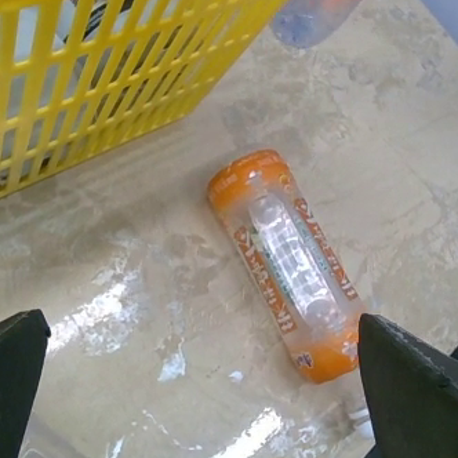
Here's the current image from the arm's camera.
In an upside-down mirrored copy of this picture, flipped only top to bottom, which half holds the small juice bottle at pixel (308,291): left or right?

right

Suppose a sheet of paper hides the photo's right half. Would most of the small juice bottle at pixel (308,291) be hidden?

yes

